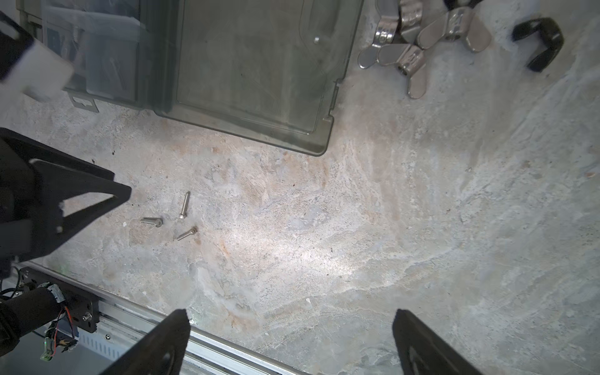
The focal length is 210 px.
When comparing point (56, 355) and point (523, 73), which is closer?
point (523, 73)

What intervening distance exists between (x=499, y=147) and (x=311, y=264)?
0.212 meters

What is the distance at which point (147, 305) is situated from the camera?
35.5cm

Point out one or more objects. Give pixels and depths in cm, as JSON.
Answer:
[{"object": "lid", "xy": [259, 74], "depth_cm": 23.7}, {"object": "wing nuts", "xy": [422, 45], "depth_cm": 18.1}, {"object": "screws", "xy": [185, 205], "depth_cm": 29.5}]

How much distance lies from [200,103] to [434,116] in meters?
0.261

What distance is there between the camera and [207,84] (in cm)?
25.7

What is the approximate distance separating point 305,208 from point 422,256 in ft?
0.435

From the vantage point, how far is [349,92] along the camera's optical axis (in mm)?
215

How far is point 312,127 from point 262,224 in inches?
4.95

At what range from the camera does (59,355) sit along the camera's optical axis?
0.444 metres

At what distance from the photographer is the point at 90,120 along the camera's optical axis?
32.3 centimetres

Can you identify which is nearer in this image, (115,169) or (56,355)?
(115,169)

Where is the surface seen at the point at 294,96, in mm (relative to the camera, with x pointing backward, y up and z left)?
(-231, 106, -4)

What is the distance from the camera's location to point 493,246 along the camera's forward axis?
7.94 inches

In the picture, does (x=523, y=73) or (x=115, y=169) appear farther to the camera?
(x=115, y=169)

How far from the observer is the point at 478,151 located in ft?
0.632

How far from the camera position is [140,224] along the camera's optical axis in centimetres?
32.9

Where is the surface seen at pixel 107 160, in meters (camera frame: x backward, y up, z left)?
(-0.327, 0.057, 0.285)
